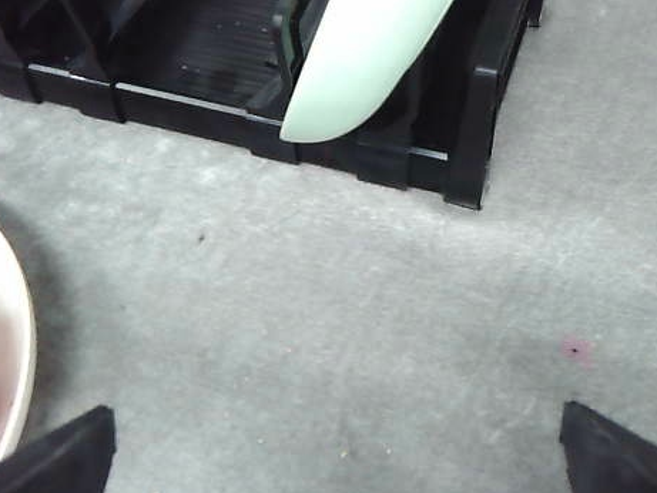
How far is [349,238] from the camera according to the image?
0.269m

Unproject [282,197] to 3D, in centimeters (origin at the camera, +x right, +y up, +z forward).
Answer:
(-2.0, 2.2, 28.3)

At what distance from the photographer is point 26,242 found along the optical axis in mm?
289

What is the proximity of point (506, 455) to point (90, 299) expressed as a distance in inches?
6.94

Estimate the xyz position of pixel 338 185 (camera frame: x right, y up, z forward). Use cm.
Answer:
(0.4, 2.6, 28.3)

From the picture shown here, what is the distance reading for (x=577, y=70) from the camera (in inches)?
11.66

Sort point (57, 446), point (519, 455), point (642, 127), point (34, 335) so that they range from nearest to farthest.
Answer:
1. point (57, 446)
2. point (519, 455)
3. point (34, 335)
4. point (642, 127)

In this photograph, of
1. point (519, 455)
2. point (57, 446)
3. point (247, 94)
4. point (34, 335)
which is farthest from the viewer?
point (247, 94)

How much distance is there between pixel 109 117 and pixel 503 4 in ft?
0.624

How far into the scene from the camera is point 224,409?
0.241 m

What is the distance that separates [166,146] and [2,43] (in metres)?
0.086

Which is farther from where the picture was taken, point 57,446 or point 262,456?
point 262,456

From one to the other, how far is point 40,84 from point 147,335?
14.4 cm

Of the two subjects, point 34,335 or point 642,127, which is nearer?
point 34,335

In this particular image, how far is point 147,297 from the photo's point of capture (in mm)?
268

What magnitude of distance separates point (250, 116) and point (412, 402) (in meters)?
0.138

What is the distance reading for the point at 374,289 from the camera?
0.842 ft

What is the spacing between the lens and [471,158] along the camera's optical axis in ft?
0.801

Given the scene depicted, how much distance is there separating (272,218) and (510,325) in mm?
108

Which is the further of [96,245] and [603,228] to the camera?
[96,245]

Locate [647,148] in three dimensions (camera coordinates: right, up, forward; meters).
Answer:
(0.134, 0.041, 0.272)

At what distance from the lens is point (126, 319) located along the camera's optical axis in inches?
10.41

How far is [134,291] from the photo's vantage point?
270 millimetres
